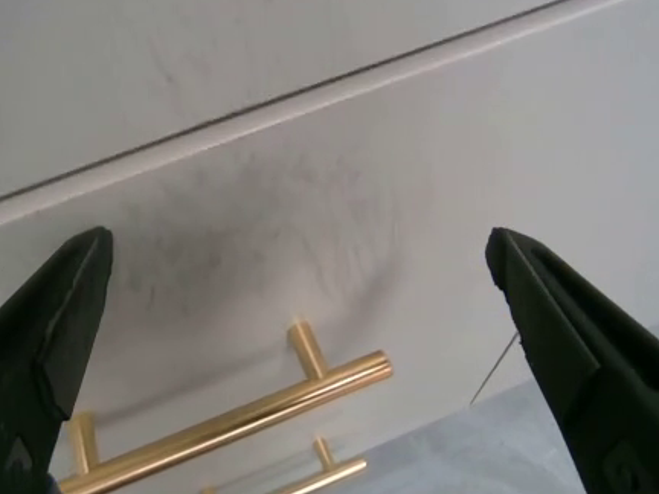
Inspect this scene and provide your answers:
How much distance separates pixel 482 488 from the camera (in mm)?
613

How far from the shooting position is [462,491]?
0.611m

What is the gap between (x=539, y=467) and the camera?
62.5cm

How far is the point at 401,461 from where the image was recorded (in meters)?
0.632

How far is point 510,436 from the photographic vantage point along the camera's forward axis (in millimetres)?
645
